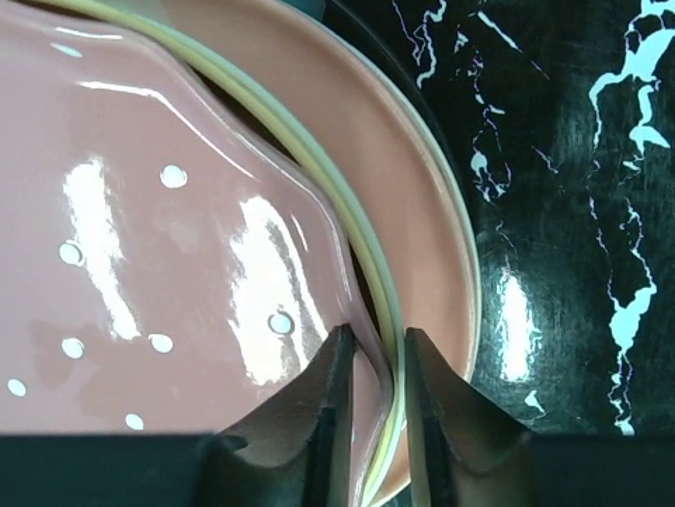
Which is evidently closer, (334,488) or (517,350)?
(334,488)

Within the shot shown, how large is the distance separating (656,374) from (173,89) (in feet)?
0.660

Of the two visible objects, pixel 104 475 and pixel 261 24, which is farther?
pixel 261 24

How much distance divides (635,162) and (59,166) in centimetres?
18.1

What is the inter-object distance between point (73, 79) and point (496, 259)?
0.491ft

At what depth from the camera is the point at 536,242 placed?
0.201m

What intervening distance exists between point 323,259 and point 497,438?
0.266ft

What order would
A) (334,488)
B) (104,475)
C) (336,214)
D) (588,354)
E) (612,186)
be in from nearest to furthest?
(104,475) < (334,488) < (336,214) < (612,186) < (588,354)

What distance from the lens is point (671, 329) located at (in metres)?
0.199

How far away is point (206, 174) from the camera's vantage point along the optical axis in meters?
0.147

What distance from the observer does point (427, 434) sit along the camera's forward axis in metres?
0.086

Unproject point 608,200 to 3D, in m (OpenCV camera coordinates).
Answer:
(0.097, -0.019, 0.189)

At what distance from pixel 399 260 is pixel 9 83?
0.116 meters

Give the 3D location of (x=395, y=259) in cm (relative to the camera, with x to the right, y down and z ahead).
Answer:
(1.8, 0.2, 16.6)

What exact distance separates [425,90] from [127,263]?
113 millimetres

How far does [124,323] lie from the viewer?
171 millimetres

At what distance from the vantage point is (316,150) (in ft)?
0.476

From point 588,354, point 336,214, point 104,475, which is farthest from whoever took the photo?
point 588,354

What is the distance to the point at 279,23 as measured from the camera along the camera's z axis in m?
0.151

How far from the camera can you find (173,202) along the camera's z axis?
152mm

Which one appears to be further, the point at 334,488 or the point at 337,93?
the point at 337,93

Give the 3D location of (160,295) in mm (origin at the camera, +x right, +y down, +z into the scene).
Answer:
(-51, 12, 164)

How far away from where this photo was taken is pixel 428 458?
0.275ft
